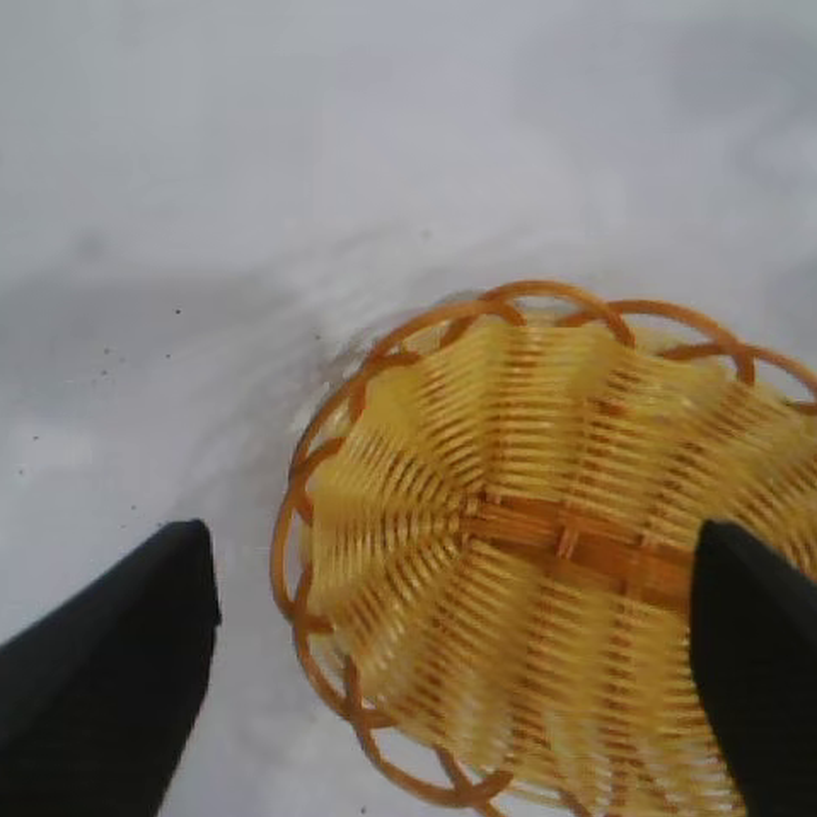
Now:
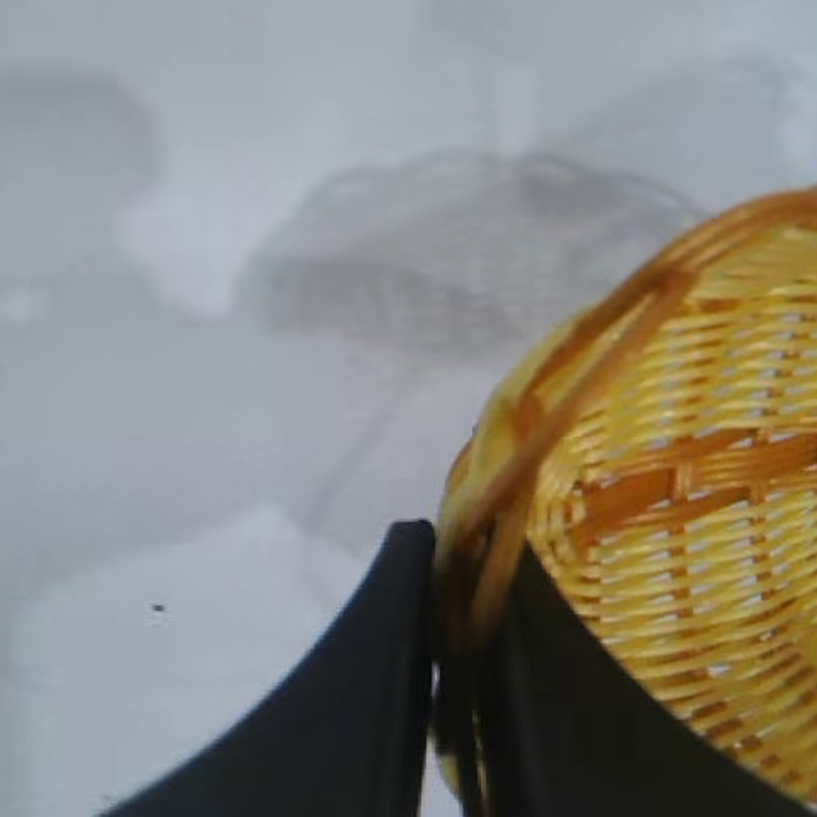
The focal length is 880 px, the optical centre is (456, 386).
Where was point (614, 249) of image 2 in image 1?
[790, 138]
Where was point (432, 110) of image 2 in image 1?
[570, 28]
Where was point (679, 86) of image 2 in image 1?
out of view
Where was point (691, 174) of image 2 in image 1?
out of view
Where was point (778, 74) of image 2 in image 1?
out of view
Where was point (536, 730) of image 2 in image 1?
on the gripper
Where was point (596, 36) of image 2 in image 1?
out of view
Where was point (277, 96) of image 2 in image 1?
[415, 42]
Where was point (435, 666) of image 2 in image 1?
on the gripper
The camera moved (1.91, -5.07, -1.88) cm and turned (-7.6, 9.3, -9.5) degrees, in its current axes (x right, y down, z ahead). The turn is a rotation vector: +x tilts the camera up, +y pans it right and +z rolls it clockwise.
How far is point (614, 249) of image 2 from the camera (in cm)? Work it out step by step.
In image 1: (790, 138)
Lens distortion: small
Without the rotation = (790, 138) rotated by (7.6, -9.3, 9.5) degrees = (690, 71)
Parallax in y = 71 − 249 = -178 px
Pixels from centre = 71 − 386 = -315 px
Depth = (focal length × move down − pixels from centre × move ahead) ÷ parallax = (880 × (-5.07) − (-315) × (-1.88)) ÷ (-178) = (-4461.6 − 592.2) ÷ (-178) = -5053.8 ÷ (-178) = 28.4 cm
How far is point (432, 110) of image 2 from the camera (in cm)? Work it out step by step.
In image 1: (570, 28)
Lens distortion: small
Without the rotation = (570, 28) rotated by (7.6, -9.3, 9.5) degrees = (500, -97)
Parallax in y = -97 − 110 = -207 px
Pixels from centre = -97 − 386 = -483 px
Depth = (focal length × move down − pixels from centre × move ahead) ÷ parallax = (880 × (-5.07) − (-483) × (-1.88)) ÷ (-207) = (-4461.6 − 908.04) ÷ (-207) = -5369.64 ÷ (-207) = 25.9 cm
